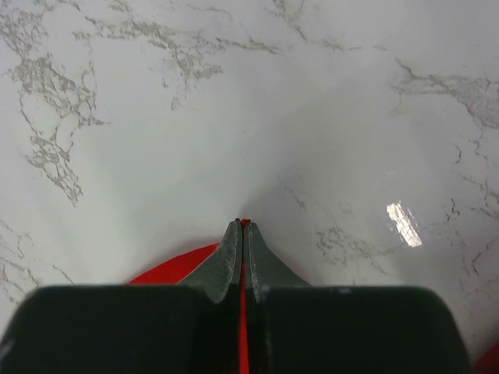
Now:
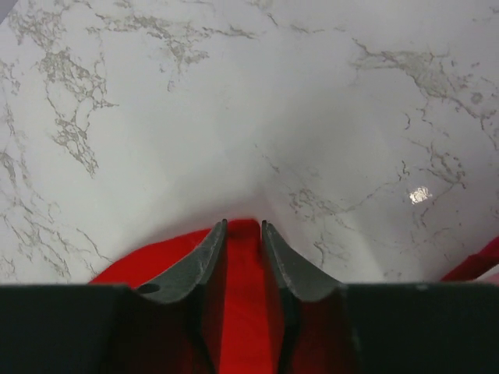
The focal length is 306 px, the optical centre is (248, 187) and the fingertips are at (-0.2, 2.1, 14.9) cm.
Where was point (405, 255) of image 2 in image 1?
[452, 306]
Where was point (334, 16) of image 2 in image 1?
[374, 33]
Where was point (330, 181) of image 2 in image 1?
[366, 219]
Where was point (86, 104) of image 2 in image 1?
[69, 120]
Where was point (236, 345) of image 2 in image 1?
out of view
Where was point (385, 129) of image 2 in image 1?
[432, 162]
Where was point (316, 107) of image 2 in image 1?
[350, 134]
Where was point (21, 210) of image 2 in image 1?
out of view
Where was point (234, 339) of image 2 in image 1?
out of view
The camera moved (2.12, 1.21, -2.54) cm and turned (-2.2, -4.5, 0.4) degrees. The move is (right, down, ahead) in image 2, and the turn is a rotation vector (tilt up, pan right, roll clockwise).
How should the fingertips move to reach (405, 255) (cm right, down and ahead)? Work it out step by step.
Match in image 1: (452, 306)
Lens distortion: small
With the camera's turn undone = (452, 306) rotated by (2.2, 4.5, -0.4) degrees = (486, 298)
Parallax in x = 486 − 405 = 81 px
Pixels from centre = 486 − 248 = 238 px
Depth = (focal length × move right − pixels from centre × move ahead) ÷ parallax = (306 × 2.12 − 238 × (-2.54)) ÷ 81 = (648.72 − (-604.52)) ÷ 81 = 1253.24 ÷ 81 = 15.5 cm
Right of the camera = (x − centre x) × depth ÷ focal length = (405 − 248) × 15.5 ÷ 306 = 8.0 cm
Down from the camera = (y − centre y) × depth ÷ focal length = (255 − 187) × 15.5 ÷ 306 = 3.4 cm
From the fingertips = (right, down, depth) − fingertips = (8.0, 3.4, 15.5) − (-0.2, 2.1, 14.9) = (8.2, 1.3, 0.6) cm
Would closing now pinch that exact spot? no
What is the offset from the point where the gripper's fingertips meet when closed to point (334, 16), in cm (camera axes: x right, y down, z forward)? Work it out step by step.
Match in image 1: (374, 33)
Lens distortion: small
With the camera's turn undone = (374, 33) rotated by (2.2, 4.5, -0.4) degrees = (405, 11)
Parallax in x = 405 − 334 = 71 px
Pixels from centre = 405 − 248 = 157 px
Depth = (focal length × move right − pixels from centre × move ahead) ÷ parallax = (306 × 2.12 − 157 × (-2.54)) ÷ 71 = (648.72 − (-398.78)) ÷ 71 = 1047.5 ÷ 71 = 14.8 cm
Right of the camera = (x − centre x) × depth ÷ focal length = (334 − 248) × 14.8 ÷ 306 = 4.2 cm
Down from the camera = (y − centre y) × depth ÷ focal length = (16 − 187) × 14.8 ÷ 306 = -8.3 cm
From the fingertips = (right, down, depth) − fingertips = (4.2, -8.3, 14.8) − (-0.2, 2.1, 14.9) = (4.4, -10.4, -0.1) cm
Would closing now pinch that exact spot? no
